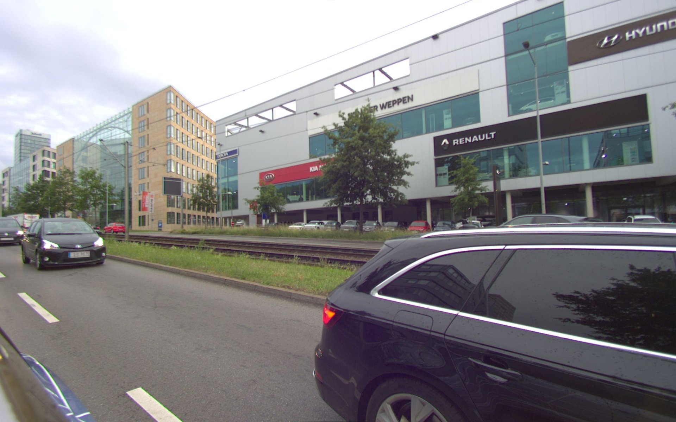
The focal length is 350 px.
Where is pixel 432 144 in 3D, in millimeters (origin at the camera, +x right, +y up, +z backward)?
(10390, 6680, -36662)

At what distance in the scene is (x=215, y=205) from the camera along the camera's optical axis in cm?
4646

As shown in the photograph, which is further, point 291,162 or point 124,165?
point 291,162

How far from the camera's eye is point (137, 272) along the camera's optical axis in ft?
31.6

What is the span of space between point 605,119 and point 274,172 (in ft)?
126

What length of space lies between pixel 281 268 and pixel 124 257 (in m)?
6.81

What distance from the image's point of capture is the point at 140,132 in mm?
79251

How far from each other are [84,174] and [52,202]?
16.4m

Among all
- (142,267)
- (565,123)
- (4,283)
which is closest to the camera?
(4,283)

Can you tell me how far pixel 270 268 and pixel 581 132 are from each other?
30.3m

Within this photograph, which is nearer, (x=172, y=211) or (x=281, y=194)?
(x=281, y=194)

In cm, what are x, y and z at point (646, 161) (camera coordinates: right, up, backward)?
(2334, 350, -2614)

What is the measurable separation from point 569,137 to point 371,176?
1705cm

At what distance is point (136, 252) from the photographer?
14.0 meters

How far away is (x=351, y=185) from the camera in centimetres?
3195

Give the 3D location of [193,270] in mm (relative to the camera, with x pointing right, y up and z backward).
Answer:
(-3633, -1540, -9165)

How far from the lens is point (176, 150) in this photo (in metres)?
72.9

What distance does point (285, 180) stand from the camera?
50269 mm

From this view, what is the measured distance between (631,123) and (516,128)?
310 inches

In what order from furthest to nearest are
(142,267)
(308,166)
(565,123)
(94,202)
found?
(94,202)
(308,166)
(565,123)
(142,267)

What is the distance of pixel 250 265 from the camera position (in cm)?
988

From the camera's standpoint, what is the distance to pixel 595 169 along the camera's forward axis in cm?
2798

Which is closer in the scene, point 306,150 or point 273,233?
point 273,233
